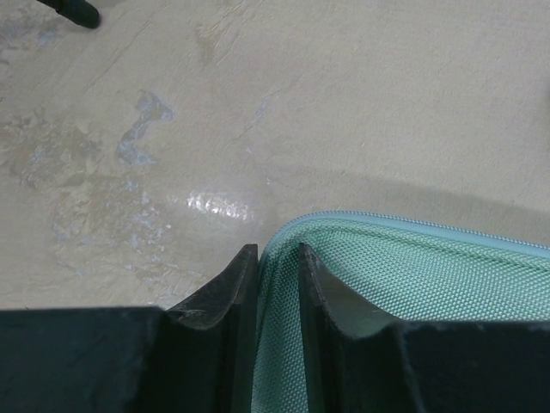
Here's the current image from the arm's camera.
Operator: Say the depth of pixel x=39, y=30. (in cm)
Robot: Roughly 27cm.
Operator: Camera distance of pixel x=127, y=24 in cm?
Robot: Roughly 26cm.
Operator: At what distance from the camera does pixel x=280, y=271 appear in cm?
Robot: Roughly 15cm.
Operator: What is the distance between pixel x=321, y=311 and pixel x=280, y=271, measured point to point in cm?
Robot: Roughly 8cm.
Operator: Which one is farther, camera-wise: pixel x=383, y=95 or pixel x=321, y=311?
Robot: Pixel x=383, y=95.
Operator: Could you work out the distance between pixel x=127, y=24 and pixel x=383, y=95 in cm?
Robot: Roughly 20cm.
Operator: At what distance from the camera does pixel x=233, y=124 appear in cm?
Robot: Roughly 24cm.
